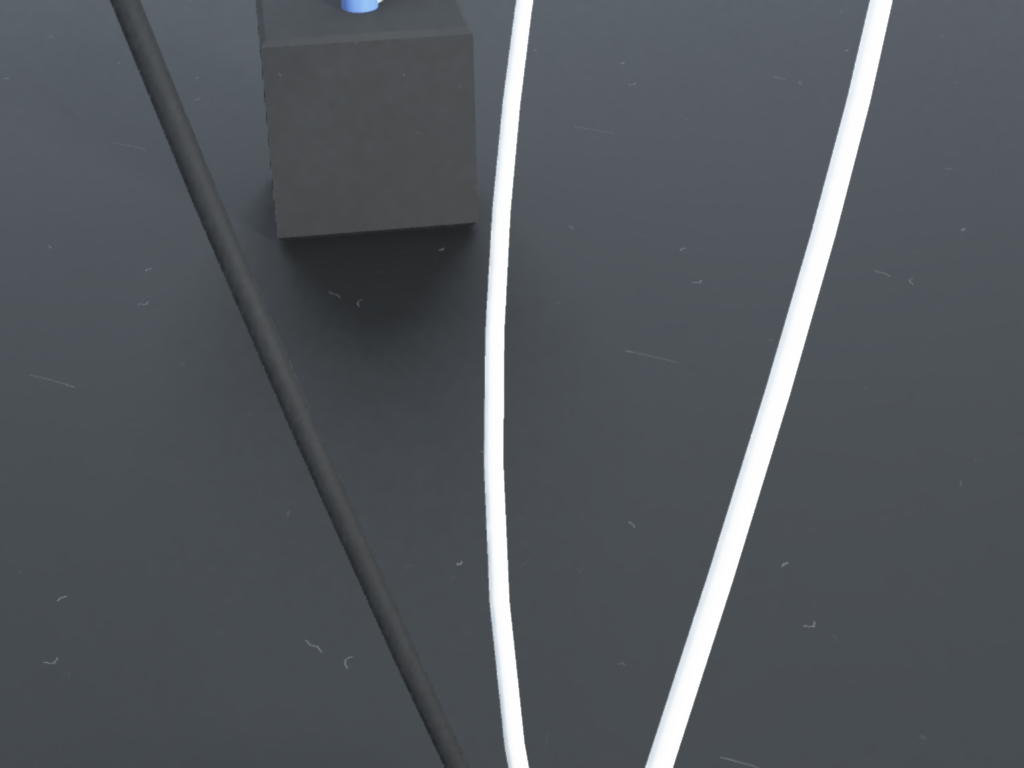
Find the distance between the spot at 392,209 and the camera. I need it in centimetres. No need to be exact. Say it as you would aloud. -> sixty-one centimetres
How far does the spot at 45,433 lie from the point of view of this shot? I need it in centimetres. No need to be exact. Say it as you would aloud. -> fifty centimetres
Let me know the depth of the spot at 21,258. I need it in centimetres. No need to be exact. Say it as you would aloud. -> sixty centimetres
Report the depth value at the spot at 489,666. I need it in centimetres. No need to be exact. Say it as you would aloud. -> forty-one centimetres
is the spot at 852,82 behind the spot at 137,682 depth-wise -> no
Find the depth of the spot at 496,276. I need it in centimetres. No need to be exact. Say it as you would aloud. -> thirty-one centimetres
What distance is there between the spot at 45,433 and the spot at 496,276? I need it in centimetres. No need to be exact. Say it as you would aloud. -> twenty-four centimetres
